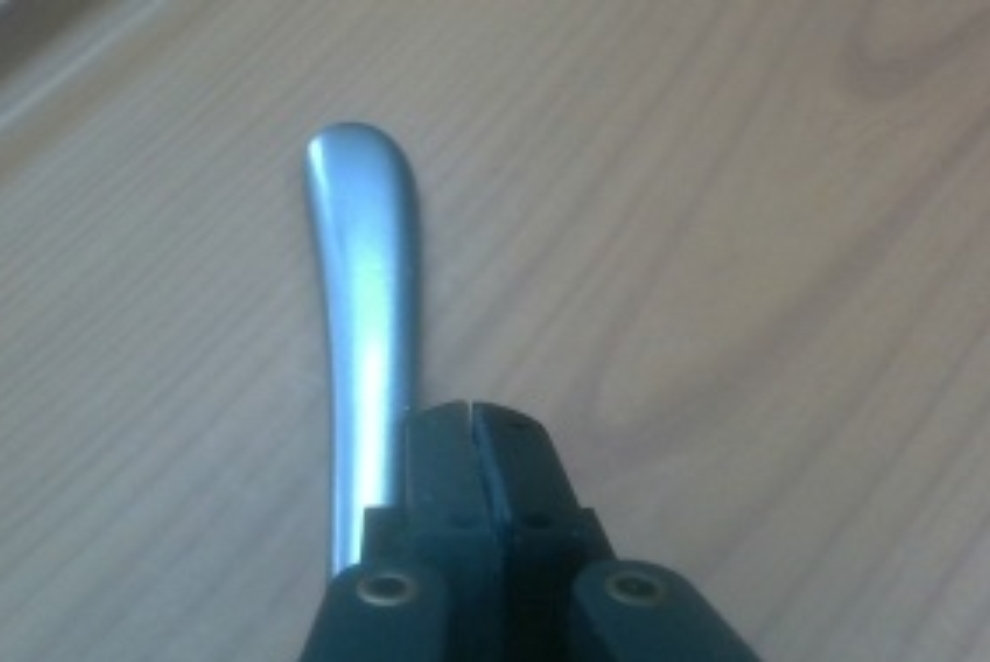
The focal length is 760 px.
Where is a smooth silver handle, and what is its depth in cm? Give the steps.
Location: (365, 264)
Edge pixels: (332, 348), (419, 342)
Size in the image = sqrt((419 - 332)^2 + (348 - 342)^2) = 87 px
Actual size: about 1.4 cm
Distance from the camera = focal length * actual size / size in the image = 760 * 1.4 / 87 = 12.2 cm
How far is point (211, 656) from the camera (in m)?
0.106
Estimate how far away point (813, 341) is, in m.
0.129
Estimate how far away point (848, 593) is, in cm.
11.5
